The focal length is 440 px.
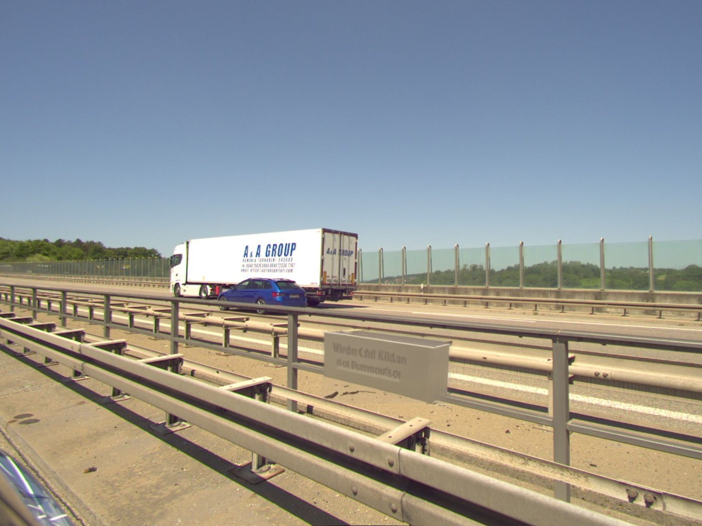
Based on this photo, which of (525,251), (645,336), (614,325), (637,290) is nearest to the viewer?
(645,336)

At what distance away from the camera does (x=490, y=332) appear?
12.8 metres

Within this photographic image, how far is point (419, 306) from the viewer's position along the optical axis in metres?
25.8

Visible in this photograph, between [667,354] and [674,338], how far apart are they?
3773mm

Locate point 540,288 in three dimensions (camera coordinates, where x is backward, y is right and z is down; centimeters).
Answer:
(-2256, 996, 128)

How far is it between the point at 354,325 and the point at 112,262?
206ft

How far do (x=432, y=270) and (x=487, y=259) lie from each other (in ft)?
12.5

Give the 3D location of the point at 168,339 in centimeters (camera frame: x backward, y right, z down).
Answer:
(-926, -377, 155)

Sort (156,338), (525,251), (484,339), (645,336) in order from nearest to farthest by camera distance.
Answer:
(156,338), (484,339), (645,336), (525,251)

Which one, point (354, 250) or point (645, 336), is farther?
point (354, 250)

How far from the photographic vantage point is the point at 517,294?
23.3 meters

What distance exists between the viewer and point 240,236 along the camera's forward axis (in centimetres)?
2669

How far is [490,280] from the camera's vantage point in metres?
24.4

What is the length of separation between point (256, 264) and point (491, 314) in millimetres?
13197

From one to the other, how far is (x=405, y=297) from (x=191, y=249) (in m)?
15.4

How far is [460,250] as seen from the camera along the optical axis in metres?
25.9

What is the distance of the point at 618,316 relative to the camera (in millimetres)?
18900

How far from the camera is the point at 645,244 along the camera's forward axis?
63.8ft

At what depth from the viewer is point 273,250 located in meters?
24.4

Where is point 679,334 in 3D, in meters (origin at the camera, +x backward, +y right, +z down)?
(-12.83, 9.95, 2.10)

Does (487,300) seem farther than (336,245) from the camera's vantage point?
Yes

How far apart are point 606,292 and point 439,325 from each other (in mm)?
10797

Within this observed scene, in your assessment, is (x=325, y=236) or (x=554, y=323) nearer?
(x=554, y=323)
